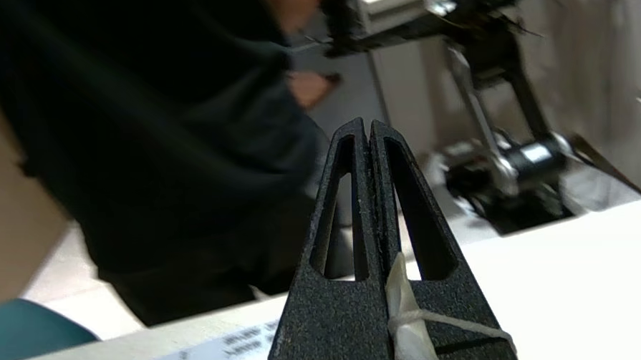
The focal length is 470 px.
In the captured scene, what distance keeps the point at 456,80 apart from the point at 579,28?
533 mm

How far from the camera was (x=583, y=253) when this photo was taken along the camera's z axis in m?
0.439

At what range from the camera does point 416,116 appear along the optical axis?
5.467ft

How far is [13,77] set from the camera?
1.503 feet

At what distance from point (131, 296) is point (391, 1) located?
1165mm

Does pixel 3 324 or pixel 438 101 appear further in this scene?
pixel 438 101

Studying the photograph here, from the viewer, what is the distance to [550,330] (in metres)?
0.390

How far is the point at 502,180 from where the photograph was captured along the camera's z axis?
116.6 centimetres

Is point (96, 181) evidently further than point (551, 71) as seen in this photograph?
No

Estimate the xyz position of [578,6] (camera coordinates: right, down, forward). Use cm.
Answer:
(79.2, -53.3, 139.3)

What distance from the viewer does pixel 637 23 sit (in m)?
1.158

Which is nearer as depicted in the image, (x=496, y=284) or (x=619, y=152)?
(x=496, y=284)

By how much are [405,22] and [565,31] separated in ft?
2.277

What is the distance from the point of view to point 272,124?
0.565m

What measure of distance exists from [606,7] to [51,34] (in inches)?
54.24

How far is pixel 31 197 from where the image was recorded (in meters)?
2.372

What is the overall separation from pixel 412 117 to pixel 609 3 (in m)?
0.679

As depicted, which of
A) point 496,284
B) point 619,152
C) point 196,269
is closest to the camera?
point 496,284

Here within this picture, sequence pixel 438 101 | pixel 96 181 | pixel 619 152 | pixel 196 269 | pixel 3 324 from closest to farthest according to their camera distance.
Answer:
pixel 96 181, pixel 196 269, pixel 3 324, pixel 619 152, pixel 438 101

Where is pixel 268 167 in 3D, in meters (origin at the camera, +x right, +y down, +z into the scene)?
(-0.064, -0.016, 0.573)

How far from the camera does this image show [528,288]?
42.7cm

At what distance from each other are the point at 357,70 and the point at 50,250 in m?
1.867

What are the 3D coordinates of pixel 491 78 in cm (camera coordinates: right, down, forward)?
(44.5, -26.5, 119.7)
